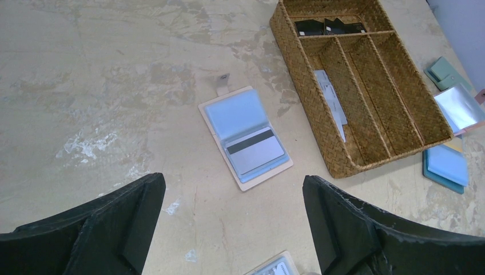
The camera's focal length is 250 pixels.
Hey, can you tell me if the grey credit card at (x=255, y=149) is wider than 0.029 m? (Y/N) Y
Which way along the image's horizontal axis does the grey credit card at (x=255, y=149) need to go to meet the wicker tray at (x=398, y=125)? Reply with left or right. right
